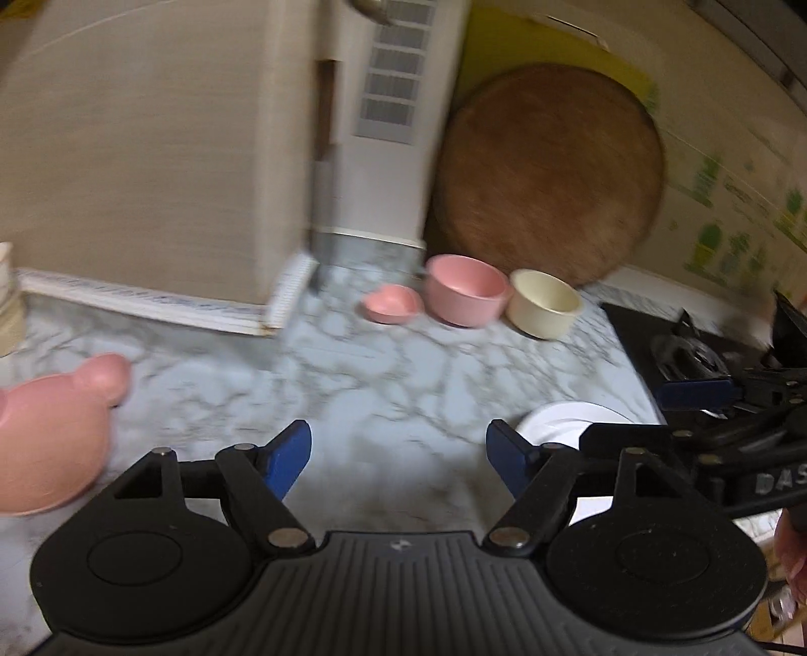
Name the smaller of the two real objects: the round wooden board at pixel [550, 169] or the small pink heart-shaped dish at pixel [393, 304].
The small pink heart-shaped dish.

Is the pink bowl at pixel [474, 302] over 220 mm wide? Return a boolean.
False

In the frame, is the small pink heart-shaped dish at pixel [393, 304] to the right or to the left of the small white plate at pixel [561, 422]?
Left.

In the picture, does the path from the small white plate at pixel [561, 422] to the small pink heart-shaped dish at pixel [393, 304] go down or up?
Up.

